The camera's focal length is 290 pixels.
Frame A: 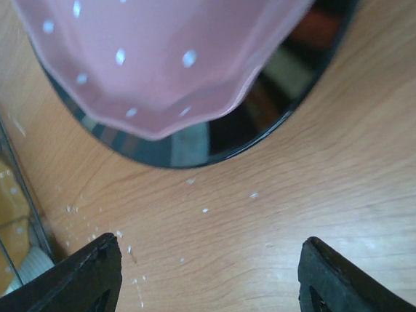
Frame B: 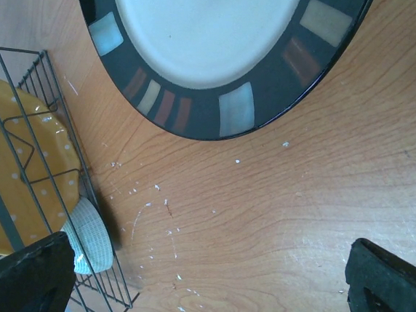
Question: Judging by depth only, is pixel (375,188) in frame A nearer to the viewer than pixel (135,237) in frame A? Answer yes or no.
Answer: yes

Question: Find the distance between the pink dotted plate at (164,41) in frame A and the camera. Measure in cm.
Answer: 14.4

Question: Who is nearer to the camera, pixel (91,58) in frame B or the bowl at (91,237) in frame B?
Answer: pixel (91,58) in frame B

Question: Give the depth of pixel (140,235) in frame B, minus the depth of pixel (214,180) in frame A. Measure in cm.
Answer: 16.3

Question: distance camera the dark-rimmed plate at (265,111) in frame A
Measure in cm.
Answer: 12.8

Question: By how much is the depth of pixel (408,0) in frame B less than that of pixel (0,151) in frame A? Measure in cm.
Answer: 23.2

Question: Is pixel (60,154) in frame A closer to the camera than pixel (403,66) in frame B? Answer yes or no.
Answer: no

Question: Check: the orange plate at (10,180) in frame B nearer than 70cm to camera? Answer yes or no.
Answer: yes

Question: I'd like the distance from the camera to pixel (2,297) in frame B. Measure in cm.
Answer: 6.6

